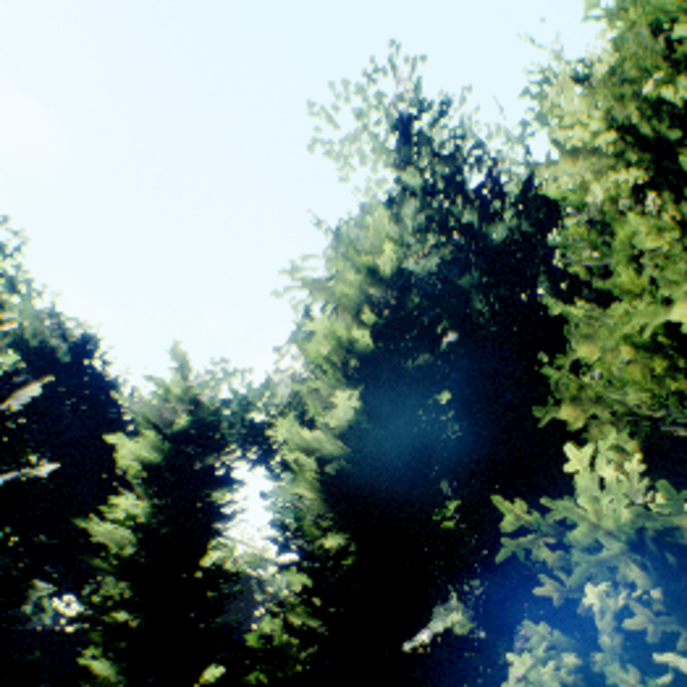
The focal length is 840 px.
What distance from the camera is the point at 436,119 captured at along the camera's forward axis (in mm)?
31239

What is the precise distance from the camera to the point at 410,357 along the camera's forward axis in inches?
904

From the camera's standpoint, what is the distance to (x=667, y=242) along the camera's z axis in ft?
46.9

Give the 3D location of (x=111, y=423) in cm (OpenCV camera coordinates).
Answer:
(-1118, 444, 4442)

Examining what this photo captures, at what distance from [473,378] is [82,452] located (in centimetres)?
2116

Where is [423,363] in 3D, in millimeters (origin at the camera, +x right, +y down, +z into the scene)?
(2437, 707, 24412)

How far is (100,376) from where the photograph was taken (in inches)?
1764

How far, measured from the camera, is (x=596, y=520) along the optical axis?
12414 mm

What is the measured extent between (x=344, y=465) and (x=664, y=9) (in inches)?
470

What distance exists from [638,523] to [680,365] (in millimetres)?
3721

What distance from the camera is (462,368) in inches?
1272

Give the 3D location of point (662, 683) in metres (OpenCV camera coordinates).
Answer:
(4.93, 5.23, 11.68)

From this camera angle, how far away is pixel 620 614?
1349 centimetres

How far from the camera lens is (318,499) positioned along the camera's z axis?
21748 mm

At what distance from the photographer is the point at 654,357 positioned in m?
16.0
